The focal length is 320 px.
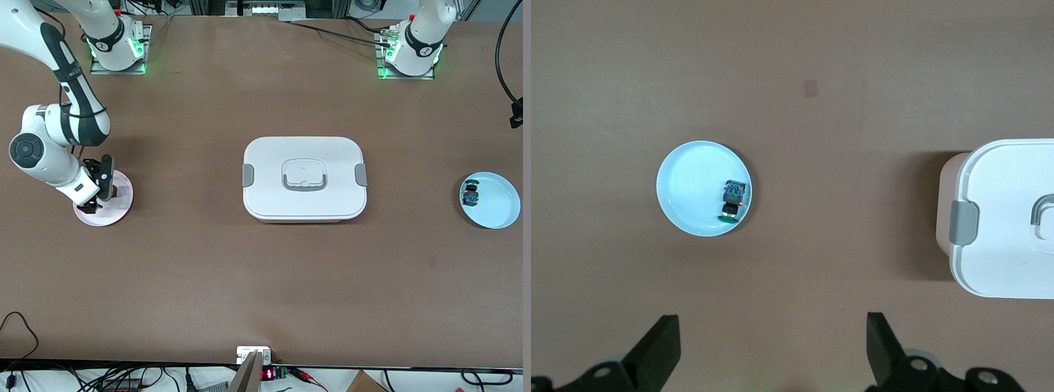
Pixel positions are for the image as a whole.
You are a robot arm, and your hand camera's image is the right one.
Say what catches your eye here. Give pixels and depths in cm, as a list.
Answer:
- table (771, 330): 66.5 cm

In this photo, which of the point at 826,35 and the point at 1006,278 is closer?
the point at 1006,278

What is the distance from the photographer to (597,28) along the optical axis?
57.5 centimetres

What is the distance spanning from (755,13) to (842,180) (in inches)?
13.39

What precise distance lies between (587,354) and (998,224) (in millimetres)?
847

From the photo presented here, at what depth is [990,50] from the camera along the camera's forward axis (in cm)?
55.3

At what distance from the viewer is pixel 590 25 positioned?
0.575m

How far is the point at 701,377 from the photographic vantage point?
0.693 meters

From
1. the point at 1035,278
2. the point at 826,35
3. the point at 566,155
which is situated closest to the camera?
the point at 1035,278

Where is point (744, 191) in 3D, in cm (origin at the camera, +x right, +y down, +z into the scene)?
(-9.6, -1.5, 60.3)

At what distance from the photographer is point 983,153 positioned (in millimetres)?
441

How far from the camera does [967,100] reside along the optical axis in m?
0.569

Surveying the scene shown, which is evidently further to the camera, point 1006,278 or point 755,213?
point 755,213

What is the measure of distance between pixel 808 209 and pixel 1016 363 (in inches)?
21.32

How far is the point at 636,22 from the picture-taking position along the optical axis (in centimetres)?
57.1

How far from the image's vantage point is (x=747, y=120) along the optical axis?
593 mm

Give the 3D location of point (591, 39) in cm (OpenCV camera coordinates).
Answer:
(-37.5, -29.7, 57.9)

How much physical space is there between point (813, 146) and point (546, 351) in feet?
2.422
